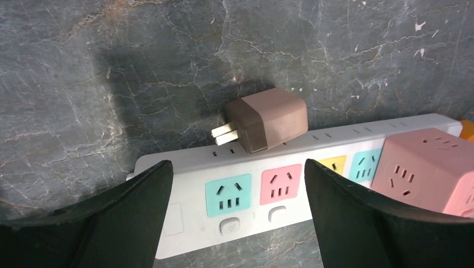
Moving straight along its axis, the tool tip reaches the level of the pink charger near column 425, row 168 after 0.4in.
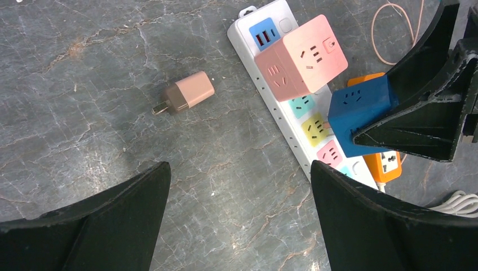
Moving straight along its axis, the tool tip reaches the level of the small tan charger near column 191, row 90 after 3.9in.
